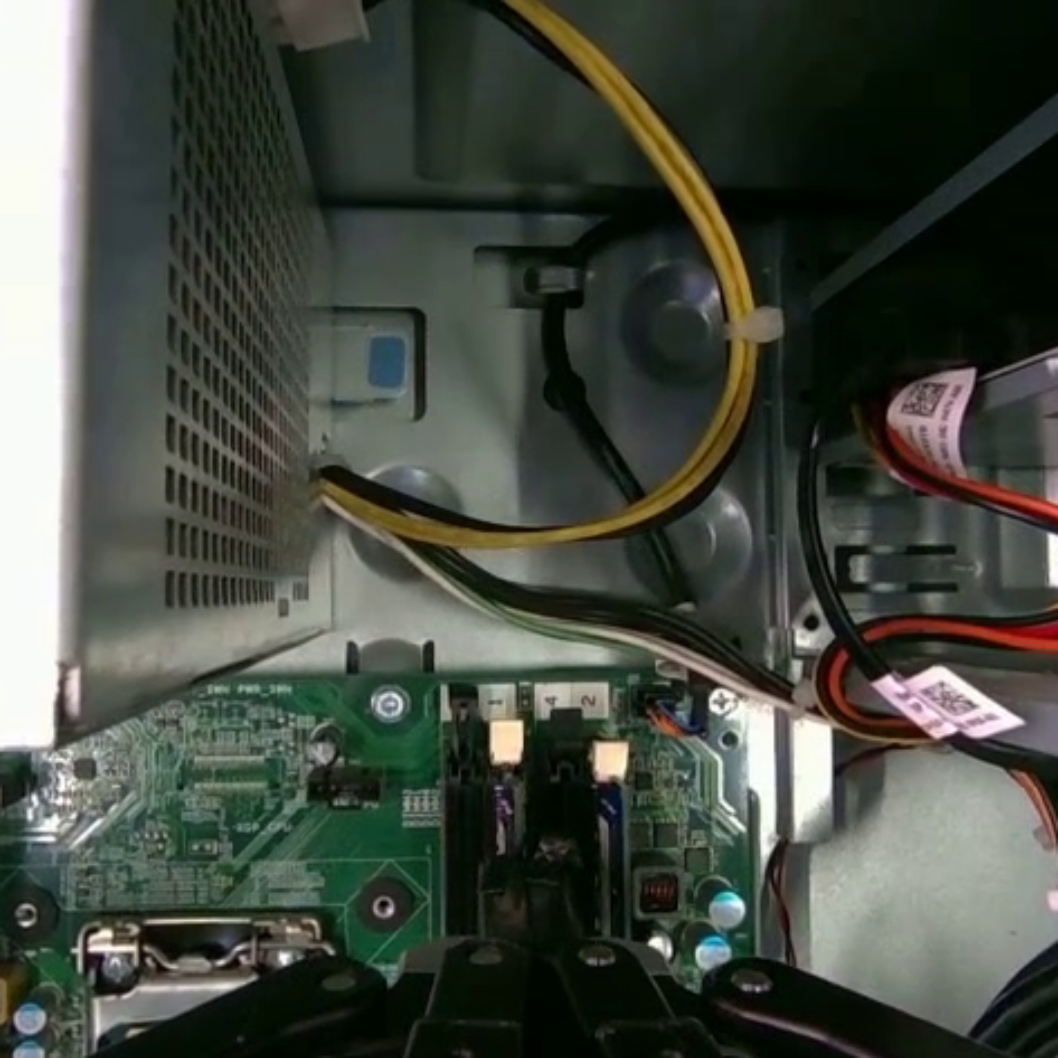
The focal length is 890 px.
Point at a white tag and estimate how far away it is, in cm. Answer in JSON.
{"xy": [929, 408], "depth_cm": 14.1}
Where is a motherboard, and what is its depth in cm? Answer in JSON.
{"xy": [5, 911], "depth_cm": 18.5}
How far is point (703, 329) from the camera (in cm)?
21.0
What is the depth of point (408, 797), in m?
0.19
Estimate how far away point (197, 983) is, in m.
0.18
